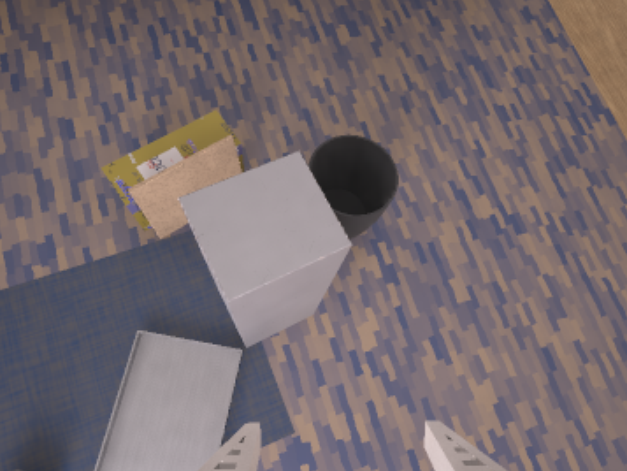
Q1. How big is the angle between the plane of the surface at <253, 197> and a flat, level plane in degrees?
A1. 0°.

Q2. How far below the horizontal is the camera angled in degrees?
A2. 67°.

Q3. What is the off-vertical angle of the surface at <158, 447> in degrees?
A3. 90°.

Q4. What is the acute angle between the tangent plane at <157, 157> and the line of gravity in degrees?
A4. 90°.

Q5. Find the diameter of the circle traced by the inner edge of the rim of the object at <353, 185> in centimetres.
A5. 9 centimetres.

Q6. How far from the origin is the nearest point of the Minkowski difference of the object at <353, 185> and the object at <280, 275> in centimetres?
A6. 4 centimetres.

